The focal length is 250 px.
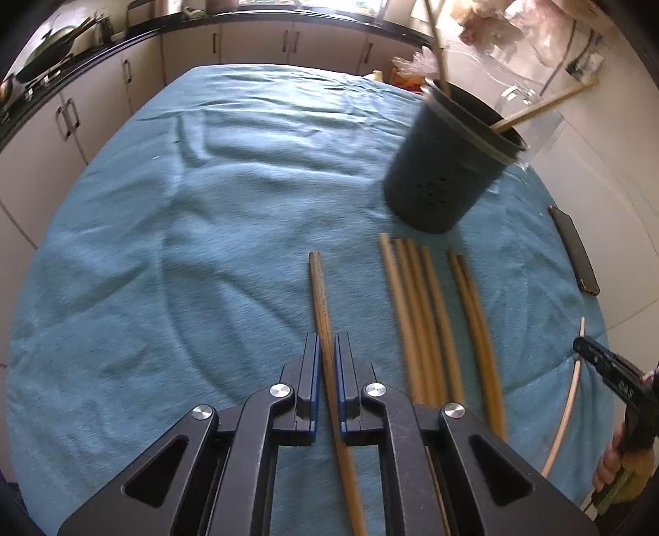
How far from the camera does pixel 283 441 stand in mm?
63

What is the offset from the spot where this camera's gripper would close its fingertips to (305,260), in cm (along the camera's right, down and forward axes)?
(-1.3, -4.3, 2.5)

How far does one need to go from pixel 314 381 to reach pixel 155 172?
20.7 cm

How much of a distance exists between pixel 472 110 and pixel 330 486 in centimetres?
26.8

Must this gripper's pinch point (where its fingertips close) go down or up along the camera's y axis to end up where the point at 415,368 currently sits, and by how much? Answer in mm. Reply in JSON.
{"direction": "down", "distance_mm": 19}

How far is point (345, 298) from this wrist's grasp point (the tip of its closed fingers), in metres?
0.030

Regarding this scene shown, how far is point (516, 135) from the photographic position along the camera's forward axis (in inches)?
5.00

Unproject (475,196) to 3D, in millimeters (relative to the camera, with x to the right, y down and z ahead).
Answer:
(108, -57, 155)

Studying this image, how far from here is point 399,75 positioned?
85.9cm

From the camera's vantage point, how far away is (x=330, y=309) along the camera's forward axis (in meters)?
0.144

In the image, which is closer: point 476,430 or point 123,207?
point 476,430

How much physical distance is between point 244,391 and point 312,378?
5.1 cm

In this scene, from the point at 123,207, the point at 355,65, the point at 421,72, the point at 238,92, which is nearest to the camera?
the point at 123,207

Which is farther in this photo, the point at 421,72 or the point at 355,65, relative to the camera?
the point at 355,65

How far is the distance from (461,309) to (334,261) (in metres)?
0.098

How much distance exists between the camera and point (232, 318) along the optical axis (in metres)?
0.129

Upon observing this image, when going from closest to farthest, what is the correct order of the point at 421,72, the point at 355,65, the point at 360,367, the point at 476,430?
1. the point at 476,430
2. the point at 360,367
3. the point at 421,72
4. the point at 355,65

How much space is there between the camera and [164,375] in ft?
0.345

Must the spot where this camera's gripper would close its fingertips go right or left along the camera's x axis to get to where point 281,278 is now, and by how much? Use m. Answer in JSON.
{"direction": "left", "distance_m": 0.027}

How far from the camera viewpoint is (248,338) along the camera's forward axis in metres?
0.126

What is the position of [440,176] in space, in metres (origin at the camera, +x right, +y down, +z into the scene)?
(0.073, -0.064, 0.146)

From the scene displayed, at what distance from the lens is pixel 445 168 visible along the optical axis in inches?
5.47

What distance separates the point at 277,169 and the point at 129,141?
18.2 cm

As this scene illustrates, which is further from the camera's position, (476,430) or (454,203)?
(454,203)

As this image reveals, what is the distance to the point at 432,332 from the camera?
14.6 centimetres

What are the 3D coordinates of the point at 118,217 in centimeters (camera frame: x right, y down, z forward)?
(-15.9, -4.3, 13.9)

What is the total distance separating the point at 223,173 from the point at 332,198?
89 millimetres
